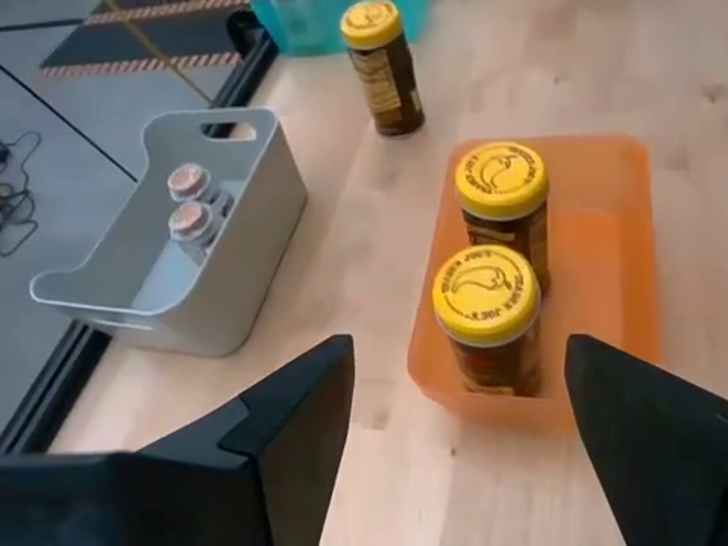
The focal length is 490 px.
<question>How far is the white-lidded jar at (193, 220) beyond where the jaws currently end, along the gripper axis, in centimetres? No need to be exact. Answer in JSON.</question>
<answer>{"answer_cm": 27}</answer>
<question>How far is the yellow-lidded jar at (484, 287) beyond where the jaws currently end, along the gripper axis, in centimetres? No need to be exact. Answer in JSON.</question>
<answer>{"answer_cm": 11}</answer>
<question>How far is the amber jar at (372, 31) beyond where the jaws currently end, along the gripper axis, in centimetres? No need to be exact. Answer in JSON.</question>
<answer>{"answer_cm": 33}</answer>
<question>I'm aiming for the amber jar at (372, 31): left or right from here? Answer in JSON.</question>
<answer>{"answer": "left"}</answer>
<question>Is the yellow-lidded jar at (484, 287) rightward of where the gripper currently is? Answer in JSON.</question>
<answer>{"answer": true}</answer>
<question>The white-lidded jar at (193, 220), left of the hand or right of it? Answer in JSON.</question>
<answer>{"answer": "left"}</answer>
